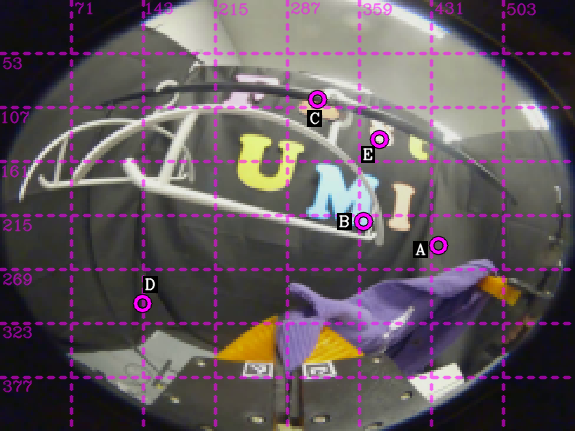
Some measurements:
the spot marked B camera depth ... 850 mm
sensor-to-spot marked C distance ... 210 mm
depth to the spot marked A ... 815 mm
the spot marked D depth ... 790 mm
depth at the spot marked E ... 806 mm
